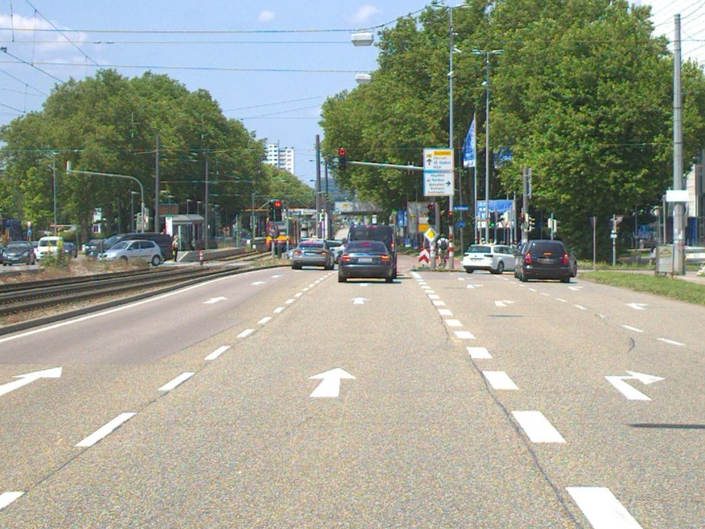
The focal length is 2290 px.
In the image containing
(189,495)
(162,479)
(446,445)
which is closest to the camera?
(189,495)

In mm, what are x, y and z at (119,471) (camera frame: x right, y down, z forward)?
(-1461, 1289, 14388)

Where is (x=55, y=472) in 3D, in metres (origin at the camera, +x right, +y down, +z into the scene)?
(-1.85, 1.29, 14.31)

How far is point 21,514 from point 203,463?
9.67 feet

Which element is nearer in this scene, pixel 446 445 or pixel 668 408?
pixel 446 445

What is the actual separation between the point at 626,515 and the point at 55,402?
358 inches

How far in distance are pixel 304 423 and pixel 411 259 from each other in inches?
2294

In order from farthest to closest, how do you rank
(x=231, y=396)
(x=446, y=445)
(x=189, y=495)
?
1. (x=231, y=396)
2. (x=446, y=445)
3. (x=189, y=495)

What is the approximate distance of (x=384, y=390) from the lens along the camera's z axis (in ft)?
72.4

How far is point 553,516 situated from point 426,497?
1151 mm

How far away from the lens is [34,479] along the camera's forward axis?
551 inches

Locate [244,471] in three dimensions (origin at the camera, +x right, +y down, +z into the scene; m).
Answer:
(-0.69, 1.31, 14.53)

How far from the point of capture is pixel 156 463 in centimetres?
1504

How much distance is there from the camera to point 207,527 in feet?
38.4

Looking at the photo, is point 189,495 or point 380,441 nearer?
point 189,495

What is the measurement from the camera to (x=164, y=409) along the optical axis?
19366 millimetres

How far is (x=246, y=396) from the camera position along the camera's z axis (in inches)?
835

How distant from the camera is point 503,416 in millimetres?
18805

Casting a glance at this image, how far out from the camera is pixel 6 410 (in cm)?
1943

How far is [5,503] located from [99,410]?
669 cm

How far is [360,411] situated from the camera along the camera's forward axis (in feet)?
63.6

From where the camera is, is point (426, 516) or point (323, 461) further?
point (323, 461)

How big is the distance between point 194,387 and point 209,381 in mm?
1077
